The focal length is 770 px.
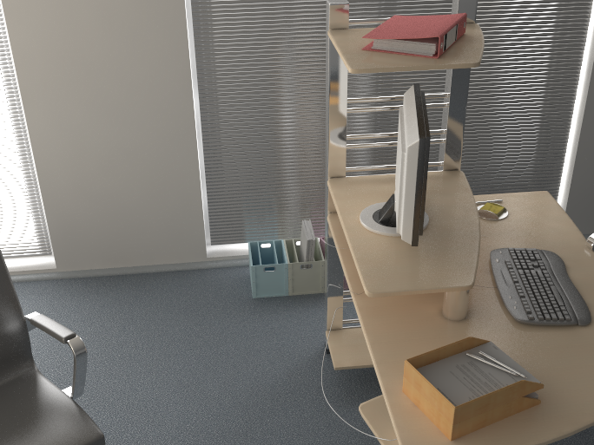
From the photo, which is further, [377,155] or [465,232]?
[377,155]

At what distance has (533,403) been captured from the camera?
83.1 inches

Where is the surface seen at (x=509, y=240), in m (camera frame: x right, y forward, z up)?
(0.81, 2.93, -0.07)

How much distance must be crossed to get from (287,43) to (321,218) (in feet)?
3.21

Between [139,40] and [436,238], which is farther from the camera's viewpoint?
[139,40]

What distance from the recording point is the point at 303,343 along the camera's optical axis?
11.7 ft

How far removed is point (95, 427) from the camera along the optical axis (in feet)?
7.67

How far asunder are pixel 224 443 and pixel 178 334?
777mm

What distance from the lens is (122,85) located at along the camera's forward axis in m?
3.68

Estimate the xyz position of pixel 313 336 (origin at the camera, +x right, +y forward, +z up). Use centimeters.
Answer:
(8, 363, -54)

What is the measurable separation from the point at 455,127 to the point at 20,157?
2.16 metres

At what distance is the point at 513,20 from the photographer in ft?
12.5

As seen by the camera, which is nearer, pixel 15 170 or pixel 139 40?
pixel 139 40

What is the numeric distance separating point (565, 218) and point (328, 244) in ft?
3.14

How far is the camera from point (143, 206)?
3987 millimetres

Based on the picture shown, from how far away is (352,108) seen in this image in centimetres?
299

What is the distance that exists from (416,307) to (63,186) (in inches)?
83.2

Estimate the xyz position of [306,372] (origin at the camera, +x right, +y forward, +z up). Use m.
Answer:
(0.04, 3.39, -0.67)

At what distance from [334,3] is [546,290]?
1.24 m

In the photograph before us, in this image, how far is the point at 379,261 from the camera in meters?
2.51

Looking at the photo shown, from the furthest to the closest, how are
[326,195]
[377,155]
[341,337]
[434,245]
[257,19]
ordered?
1. [377,155]
2. [257,19]
3. [341,337]
4. [326,195]
5. [434,245]

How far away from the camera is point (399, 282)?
2.40 metres

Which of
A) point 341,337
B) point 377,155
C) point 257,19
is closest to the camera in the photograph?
point 341,337
